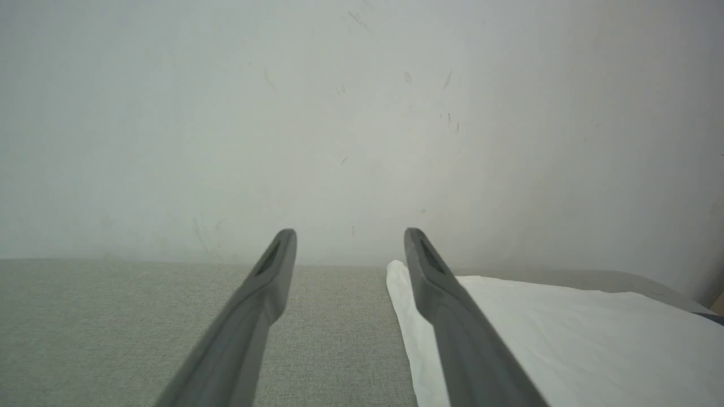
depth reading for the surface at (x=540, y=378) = 22.3cm
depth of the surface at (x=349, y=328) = 25.5cm
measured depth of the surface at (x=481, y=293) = 33.5cm
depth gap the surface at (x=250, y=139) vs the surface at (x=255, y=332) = 34.3cm
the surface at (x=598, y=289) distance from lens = 39.1cm
